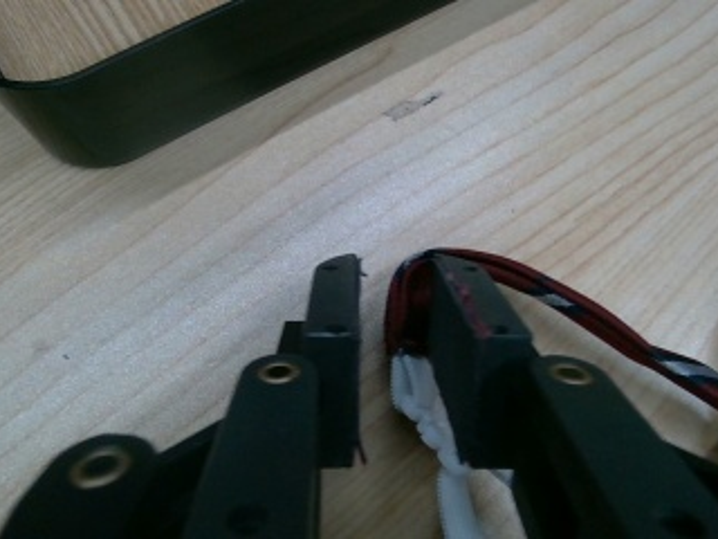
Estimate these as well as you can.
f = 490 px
**Question:** Tell which is farther away: the spot at (315, 117) or the spot at (544, 407).
**Answer:** the spot at (315, 117)

**Question:** distance from the spot at (593, 111) to the spot at (472, 167) (centimetres)? Round it. Write numbers in words.
**Answer:** four centimetres

**Question:** Is the distance from the camera to the spot at (431, 259) greater than the distance to the spot at (411, 97)?
**Answer:** no

